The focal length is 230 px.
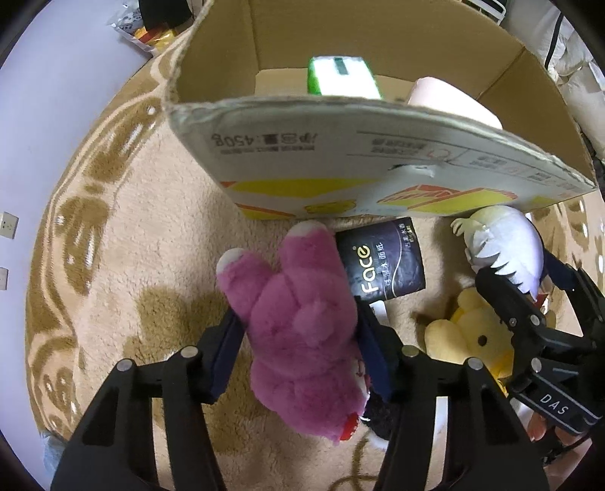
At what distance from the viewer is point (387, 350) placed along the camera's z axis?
76mm

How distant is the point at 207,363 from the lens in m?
0.070

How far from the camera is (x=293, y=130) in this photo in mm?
49

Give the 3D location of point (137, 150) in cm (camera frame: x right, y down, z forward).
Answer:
(-14.5, -8.6, 15.9)

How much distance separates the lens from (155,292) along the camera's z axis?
0.136 meters

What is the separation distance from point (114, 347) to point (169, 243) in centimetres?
9.7

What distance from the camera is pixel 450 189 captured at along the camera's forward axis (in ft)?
0.283

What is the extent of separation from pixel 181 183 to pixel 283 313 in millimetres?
122

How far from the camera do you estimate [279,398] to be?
0.294ft

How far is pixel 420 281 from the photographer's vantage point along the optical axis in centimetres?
12.5

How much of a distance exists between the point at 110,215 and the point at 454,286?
278 millimetres

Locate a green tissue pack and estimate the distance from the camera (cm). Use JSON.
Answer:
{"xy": [339, 74], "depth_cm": 7.5}

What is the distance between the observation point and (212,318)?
135 millimetres

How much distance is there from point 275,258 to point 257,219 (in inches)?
1.07

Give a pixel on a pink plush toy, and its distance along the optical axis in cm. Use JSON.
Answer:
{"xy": [298, 332], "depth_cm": 9.2}

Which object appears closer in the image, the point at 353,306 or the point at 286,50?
the point at 353,306

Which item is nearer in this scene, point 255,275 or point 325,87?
point 325,87

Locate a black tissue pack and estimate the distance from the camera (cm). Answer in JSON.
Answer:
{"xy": [382, 265], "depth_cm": 12.6}

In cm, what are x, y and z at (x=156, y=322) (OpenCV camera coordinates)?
(-9.6, 5.1, 13.1)

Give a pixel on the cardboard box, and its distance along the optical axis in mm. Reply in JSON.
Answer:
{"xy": [339, 158], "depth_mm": 63}

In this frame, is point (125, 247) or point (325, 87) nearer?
point (325, 87)
